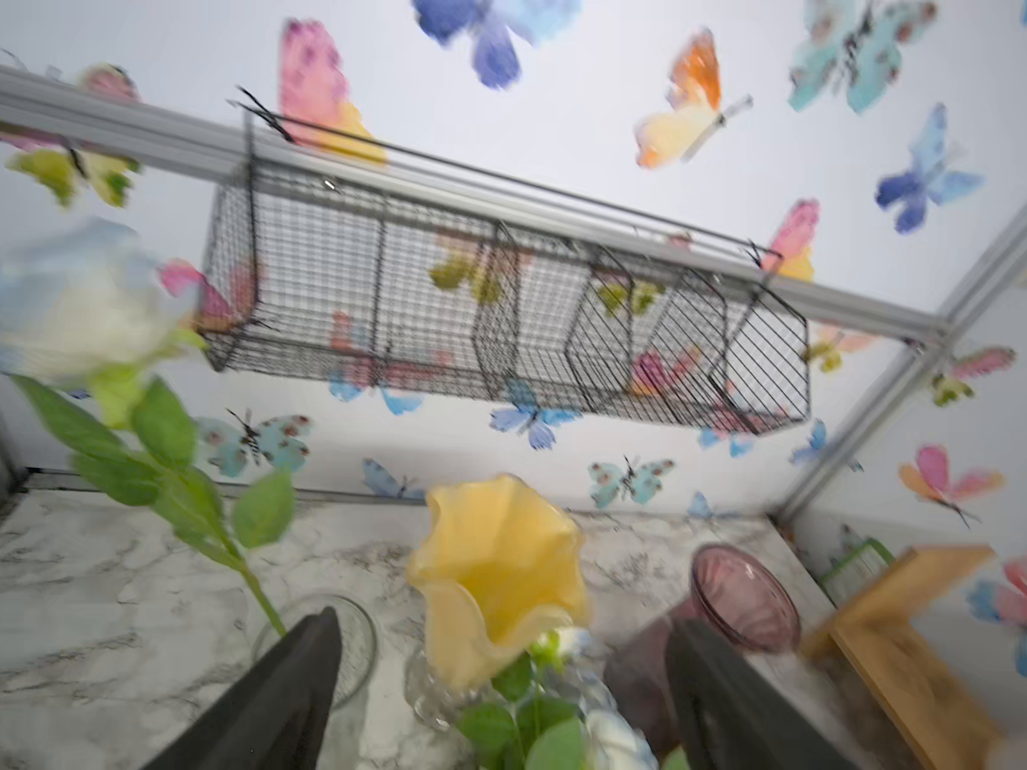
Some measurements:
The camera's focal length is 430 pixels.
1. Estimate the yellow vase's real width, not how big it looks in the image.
127 mm.
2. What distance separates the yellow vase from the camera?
379 mm.
